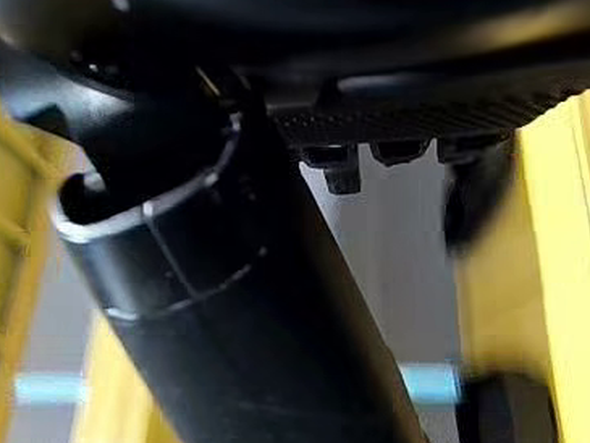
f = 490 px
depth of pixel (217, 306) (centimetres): 6.6
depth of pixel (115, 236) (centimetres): 6.4
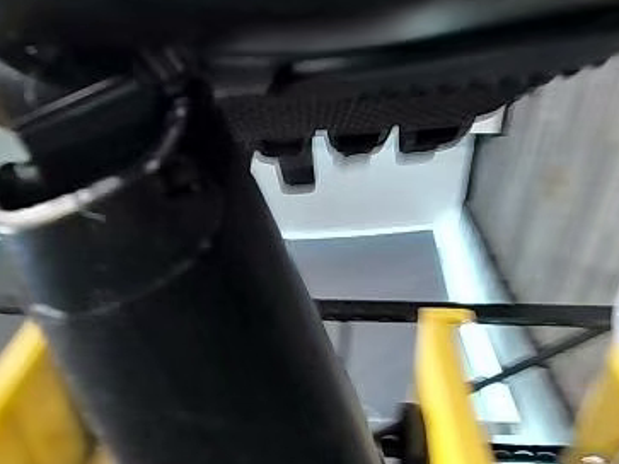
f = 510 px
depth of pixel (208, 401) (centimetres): 7.2
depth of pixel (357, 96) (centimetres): 7.5
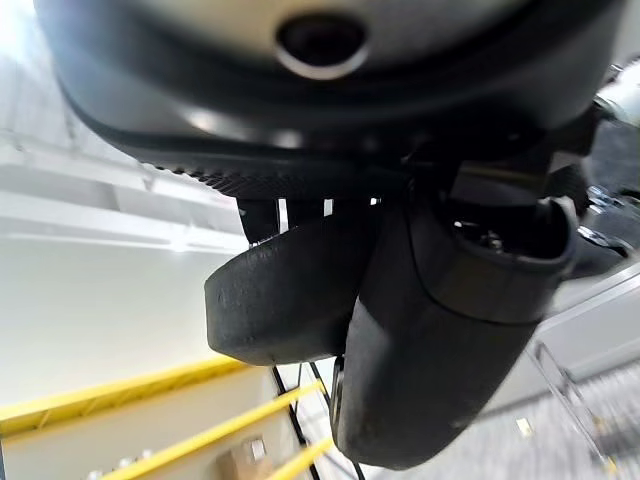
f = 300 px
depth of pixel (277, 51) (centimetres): 4.7
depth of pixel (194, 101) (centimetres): 5.1
